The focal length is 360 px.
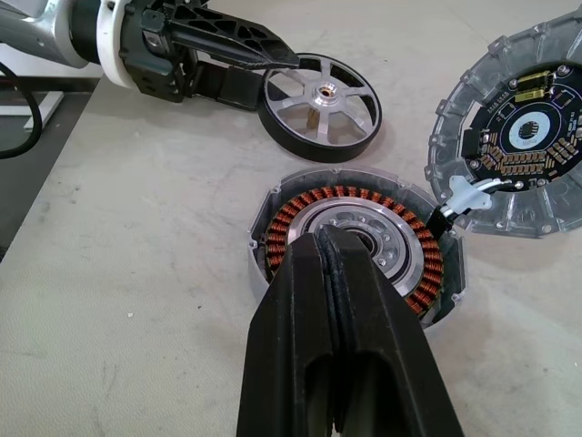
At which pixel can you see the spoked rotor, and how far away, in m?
(319, 106), 0.245 m

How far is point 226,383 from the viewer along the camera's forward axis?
0.133 m

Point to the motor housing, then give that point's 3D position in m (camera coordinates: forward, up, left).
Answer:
(389,246), at (0.149, -0.012, -0.043)

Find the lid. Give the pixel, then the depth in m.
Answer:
[521, 146], 0.139 m

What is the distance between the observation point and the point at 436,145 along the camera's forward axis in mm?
170

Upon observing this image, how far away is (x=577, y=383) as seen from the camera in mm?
139

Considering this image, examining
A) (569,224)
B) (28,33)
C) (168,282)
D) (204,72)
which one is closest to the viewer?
(569,224)

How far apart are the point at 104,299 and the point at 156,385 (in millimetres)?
47

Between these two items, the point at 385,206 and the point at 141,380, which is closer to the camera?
the point at 141,380

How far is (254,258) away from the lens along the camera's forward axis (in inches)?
5.44

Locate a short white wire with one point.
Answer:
(448, 211)

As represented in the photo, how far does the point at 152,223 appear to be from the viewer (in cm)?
18.4

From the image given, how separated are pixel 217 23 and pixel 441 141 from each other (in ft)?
0.461

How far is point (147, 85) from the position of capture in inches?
8.85

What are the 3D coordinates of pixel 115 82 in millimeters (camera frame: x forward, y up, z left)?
(221, 85, 107)

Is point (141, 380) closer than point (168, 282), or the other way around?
point (141, 380)

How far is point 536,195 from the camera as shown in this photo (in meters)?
0.127

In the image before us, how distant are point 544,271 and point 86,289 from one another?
21.8 centimetres

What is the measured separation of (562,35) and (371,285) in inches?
5.22

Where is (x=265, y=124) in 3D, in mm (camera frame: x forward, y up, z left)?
(241, 63, 15)

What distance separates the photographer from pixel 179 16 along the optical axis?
0.669 ft
